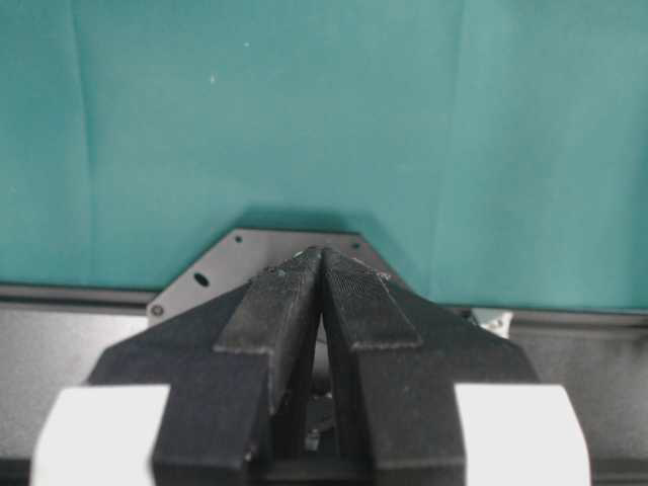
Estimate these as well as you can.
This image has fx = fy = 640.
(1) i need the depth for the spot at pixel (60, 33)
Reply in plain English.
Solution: Judging by eye, the spot at pixel (60, 33) is 29.2cm from the camera.
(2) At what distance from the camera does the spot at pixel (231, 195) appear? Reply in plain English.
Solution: Measured from the camera, the spot at pixel (231, 195) is 31.4cm away.
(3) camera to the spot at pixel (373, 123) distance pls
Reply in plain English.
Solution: From where the picture was taken, the spot at pixel (373, 123) is about 30.6cm away.
